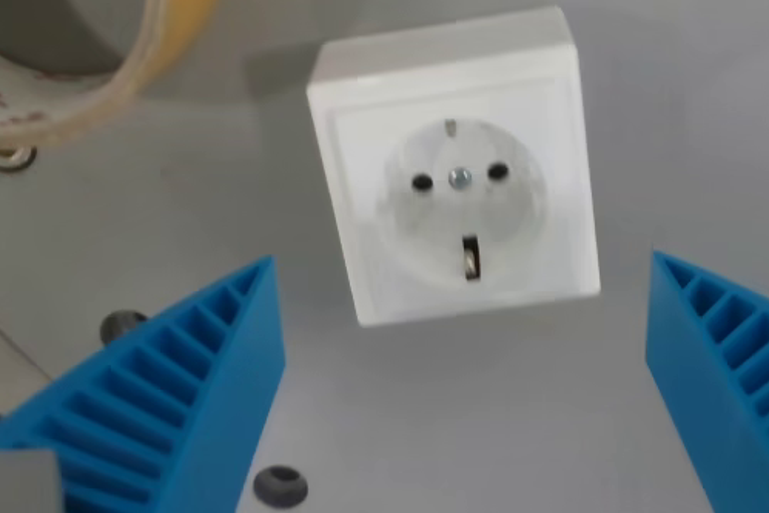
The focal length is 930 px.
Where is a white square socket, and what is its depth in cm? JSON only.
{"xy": [450, 131], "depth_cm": 21.7}
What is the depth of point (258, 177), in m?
0.26
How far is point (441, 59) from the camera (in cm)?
20.6
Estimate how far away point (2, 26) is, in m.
0.24
